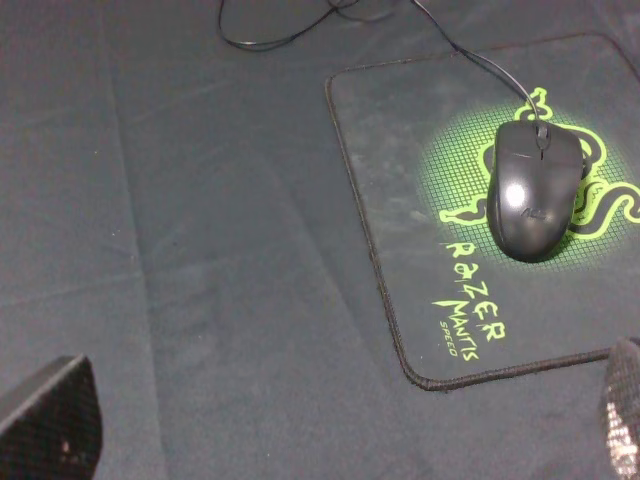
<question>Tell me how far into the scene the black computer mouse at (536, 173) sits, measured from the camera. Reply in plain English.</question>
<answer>Looks like 39.1 centimetres.</answer>
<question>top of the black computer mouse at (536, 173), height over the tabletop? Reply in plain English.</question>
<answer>Its top is 3.7 centimetres up.</answer>
